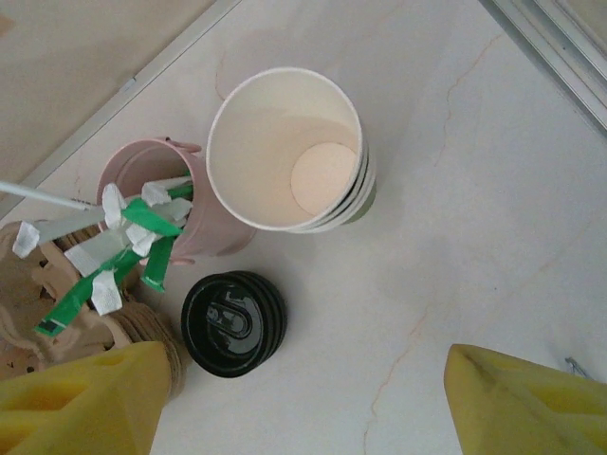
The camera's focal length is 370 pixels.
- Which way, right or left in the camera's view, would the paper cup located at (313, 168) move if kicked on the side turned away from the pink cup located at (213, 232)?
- left
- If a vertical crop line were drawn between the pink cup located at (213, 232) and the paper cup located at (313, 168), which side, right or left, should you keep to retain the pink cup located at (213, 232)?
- left
